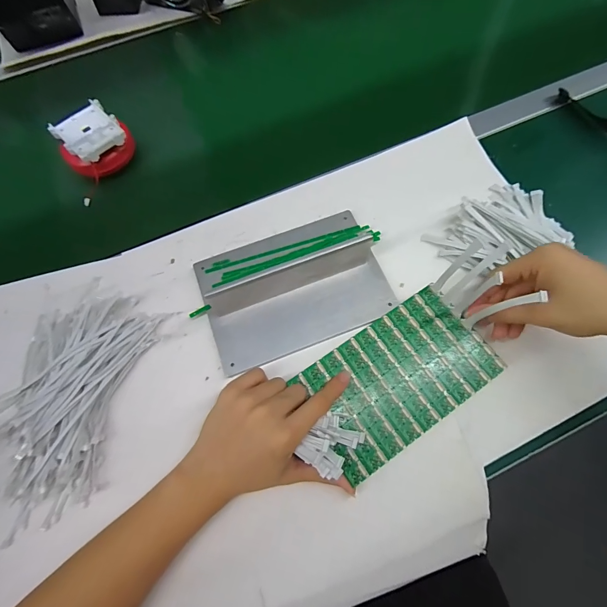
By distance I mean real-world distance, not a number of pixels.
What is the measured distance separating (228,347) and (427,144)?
1.191 ft

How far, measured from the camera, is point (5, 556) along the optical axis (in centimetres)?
29.1

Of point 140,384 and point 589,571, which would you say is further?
point 589,571

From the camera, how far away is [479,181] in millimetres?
421

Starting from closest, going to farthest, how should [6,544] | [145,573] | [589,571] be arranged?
[145,573] < [6,544] < [589,571]

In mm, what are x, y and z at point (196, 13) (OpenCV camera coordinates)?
(-186, -502, 569)

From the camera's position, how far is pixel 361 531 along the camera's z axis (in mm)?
317

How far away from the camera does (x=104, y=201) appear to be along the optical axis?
425mm

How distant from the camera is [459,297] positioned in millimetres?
346

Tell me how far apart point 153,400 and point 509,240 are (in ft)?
1.35

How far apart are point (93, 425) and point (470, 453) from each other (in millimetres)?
359

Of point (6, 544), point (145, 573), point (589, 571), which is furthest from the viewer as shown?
point (589, 571)

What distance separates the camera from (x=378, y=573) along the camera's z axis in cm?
30.7

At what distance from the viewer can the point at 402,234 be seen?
1.302ft

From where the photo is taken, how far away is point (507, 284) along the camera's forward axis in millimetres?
317

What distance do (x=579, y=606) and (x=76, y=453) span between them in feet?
5.25

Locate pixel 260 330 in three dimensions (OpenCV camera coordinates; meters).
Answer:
(-0.044, 0.028, 0.340)

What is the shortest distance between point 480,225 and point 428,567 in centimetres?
35.1

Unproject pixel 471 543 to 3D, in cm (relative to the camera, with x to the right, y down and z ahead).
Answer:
(16.1, 22.9, 31.3)

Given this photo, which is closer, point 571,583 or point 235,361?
point 235,361

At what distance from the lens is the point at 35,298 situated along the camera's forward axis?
342mm

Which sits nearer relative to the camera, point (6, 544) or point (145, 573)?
point (145, 573)

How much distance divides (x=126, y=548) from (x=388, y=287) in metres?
0.33
